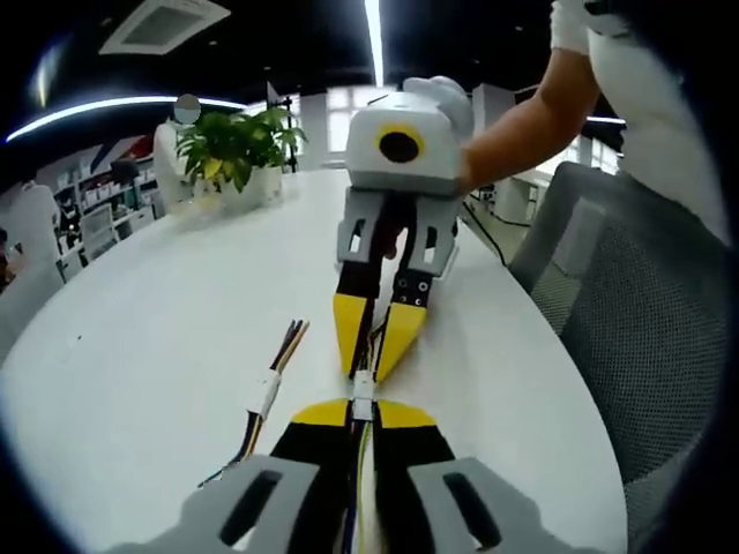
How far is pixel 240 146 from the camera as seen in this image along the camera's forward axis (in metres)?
0.494

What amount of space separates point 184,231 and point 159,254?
0.157 meters

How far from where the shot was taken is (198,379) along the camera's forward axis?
146 mm

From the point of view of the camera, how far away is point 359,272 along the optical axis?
14.7 centimetres

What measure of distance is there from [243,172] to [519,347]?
0.661 meters

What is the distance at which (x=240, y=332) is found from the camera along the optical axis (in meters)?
0.194

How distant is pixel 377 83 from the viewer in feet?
12.240

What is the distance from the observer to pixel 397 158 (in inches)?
5.12

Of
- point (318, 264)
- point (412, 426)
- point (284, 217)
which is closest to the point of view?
point (412, 426)

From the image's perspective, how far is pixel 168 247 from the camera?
16.32 inches

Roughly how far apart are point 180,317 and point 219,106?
5925 millimetres

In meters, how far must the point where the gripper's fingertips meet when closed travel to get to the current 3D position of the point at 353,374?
0.014

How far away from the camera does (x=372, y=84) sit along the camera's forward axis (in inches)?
149.24

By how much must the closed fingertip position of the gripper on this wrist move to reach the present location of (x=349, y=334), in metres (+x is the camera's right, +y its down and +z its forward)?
(-0.008, -0.023, 0.013)

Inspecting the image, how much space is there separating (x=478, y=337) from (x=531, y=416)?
3.23 inches

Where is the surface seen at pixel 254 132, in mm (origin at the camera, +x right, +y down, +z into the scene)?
(-295, -400, 493)

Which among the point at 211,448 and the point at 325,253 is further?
the point at 325,253

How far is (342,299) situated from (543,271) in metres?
0.256

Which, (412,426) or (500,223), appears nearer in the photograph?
(412,426)

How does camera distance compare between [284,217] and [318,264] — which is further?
[284,217]

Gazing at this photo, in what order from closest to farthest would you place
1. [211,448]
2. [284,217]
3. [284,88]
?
1. [211,448]
2. [284,217]
3. [284,88]

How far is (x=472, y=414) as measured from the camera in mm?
126

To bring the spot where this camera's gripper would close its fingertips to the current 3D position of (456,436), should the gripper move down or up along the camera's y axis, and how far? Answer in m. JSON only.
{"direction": "down", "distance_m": 0.037}

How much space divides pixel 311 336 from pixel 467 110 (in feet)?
0.675

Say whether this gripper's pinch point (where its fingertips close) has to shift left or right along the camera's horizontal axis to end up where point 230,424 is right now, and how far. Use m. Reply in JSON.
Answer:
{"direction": "left", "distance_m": 0.085}

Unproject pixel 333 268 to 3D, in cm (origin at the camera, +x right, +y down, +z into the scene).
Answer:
(-4.2, -2.1, 29.3)

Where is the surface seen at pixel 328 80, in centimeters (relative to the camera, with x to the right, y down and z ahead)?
(-80.1, -415.7, 357.9)
